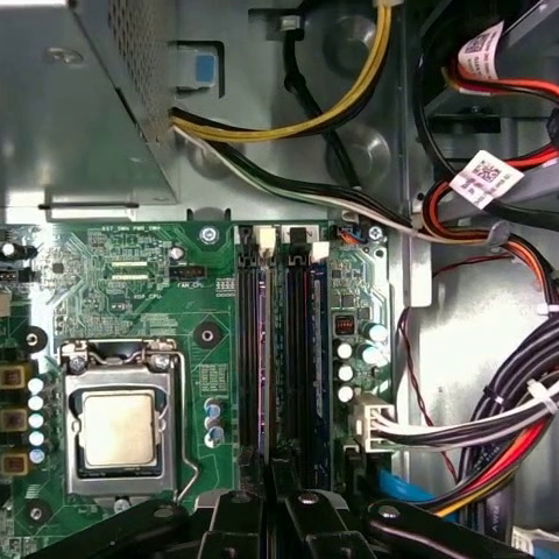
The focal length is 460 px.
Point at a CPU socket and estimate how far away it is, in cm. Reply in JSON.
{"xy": [119, 427], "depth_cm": 19.3}
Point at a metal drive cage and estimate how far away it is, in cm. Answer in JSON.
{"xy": [7, 105], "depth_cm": 9.1}
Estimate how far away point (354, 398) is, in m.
0.19
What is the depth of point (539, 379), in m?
0.15
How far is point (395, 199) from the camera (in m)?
0.21
